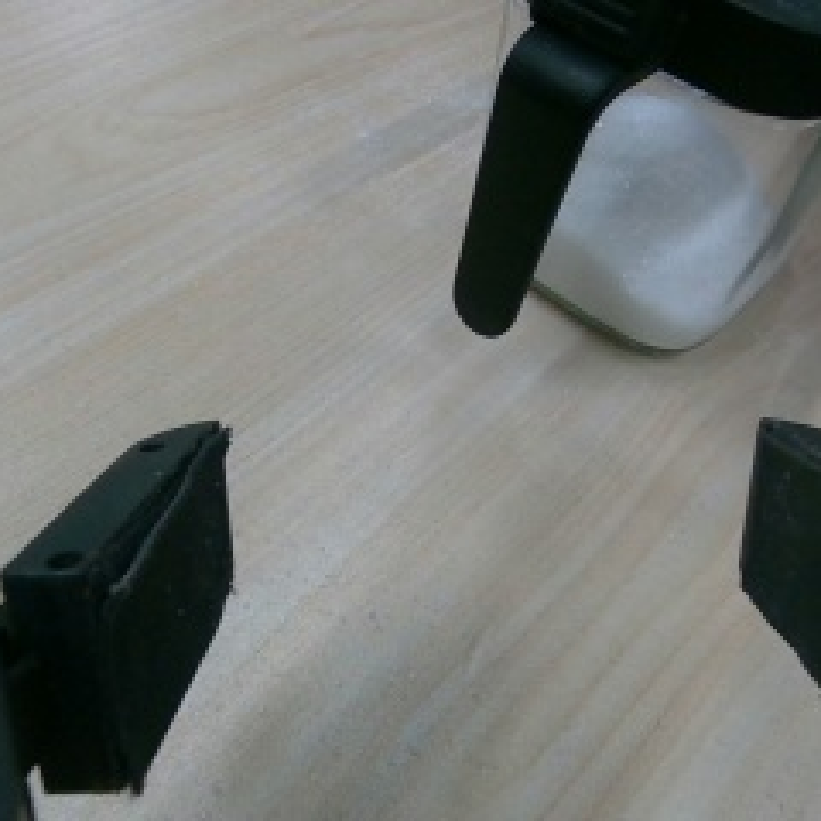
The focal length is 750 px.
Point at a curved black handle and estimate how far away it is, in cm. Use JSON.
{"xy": [566, 76], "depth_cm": 12.0}
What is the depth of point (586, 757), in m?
0.126
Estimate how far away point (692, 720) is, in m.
0.132
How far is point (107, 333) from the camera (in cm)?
17.1
